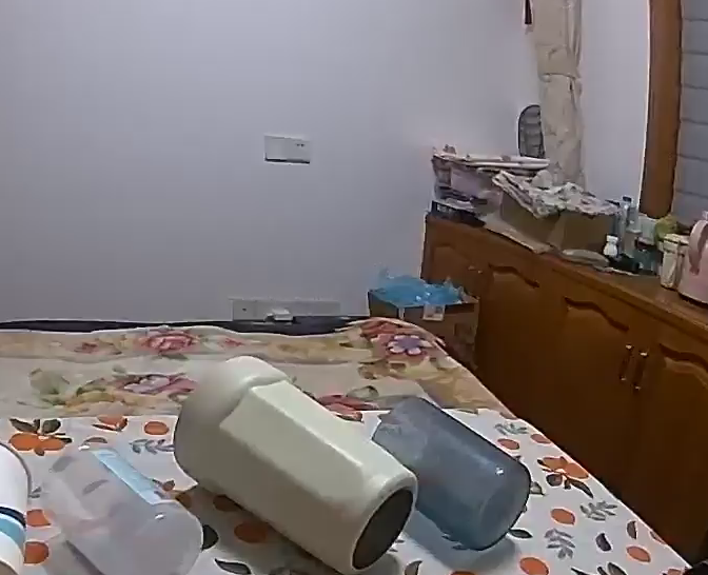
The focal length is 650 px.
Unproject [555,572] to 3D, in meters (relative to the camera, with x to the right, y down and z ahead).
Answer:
(0.142, 0.175, 0.383)

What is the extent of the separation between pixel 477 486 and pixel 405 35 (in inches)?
92.31

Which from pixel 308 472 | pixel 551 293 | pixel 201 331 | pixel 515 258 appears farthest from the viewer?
pixel 515 258

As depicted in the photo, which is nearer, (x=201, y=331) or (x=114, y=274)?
(x=201, y=331)

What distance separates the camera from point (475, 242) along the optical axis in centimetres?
233.3

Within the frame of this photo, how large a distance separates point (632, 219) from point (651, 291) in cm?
44.2

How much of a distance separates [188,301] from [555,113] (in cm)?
156.3

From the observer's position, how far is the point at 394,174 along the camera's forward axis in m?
2.556

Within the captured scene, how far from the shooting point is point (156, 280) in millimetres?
2273

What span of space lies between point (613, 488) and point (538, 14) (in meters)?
1.694

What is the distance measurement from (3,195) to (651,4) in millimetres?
2351

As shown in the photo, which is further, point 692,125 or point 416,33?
point 416,33

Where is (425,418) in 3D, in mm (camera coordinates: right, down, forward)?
(50, 87, 434)

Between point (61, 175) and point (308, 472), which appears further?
point (61, 175)

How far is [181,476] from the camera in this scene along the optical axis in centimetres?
42.1

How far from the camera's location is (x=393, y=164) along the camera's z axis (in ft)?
8.351

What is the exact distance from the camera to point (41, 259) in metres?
2.077

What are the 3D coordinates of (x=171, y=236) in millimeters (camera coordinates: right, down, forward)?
(-644, -193, 2259)

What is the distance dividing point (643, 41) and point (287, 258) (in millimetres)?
1601

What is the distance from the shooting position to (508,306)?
2124mm

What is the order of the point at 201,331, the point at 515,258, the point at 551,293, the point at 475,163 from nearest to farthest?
the point at 201,331
the point at 551,293
the point at 515,258
the point at 475,163

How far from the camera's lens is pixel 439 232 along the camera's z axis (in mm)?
2562

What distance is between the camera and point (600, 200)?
2.114 metres
